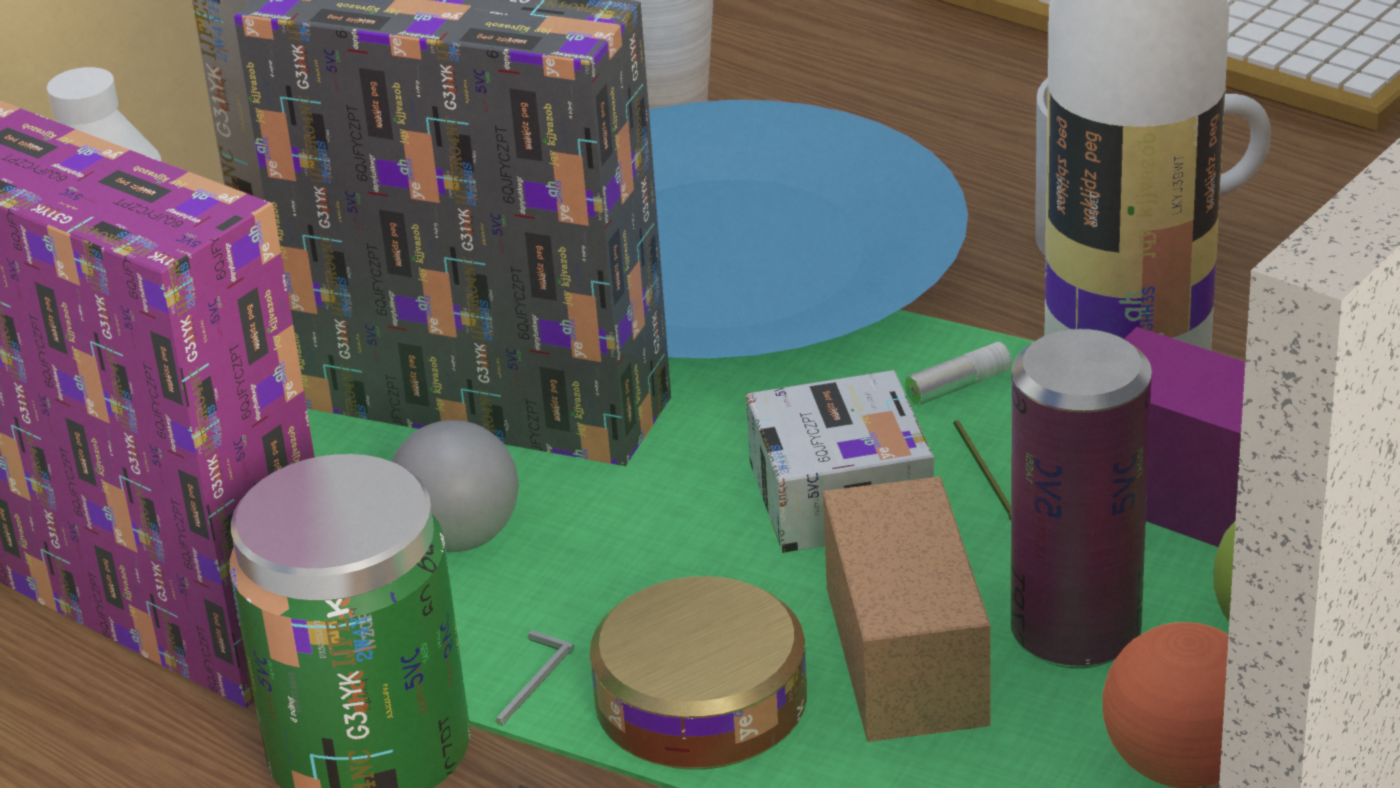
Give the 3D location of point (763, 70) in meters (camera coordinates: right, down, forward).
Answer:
(0.035, -0.179, 1.584)

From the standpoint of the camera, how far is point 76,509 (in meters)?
1.16

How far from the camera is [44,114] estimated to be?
5.474 feet

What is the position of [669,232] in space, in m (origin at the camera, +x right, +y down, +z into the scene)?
(-0.015, -0.081, 1.435)

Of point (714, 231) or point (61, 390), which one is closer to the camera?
point (61, 390)

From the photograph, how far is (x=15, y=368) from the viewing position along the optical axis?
113.7cm

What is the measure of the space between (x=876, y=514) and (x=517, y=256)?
0.20 meters

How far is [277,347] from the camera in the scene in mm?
1104

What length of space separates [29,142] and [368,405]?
0.24m

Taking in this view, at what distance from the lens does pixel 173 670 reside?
1.18 m

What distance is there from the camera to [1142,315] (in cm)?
125.8

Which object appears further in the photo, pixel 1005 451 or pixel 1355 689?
pixel 1005 451

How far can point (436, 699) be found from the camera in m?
1.09

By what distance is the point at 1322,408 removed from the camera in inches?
22.64

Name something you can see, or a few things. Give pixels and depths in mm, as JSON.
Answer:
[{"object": "ball", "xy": [463, 480], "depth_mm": 1200}, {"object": "battery", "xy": [958, 373], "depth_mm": 1305}]

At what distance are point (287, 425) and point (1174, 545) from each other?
1.238 feet

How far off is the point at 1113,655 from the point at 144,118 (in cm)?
82.0

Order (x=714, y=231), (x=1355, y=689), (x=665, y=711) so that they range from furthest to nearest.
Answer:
(x=714, y=231)
(x=665, y=711)
(x=1355, y=689)
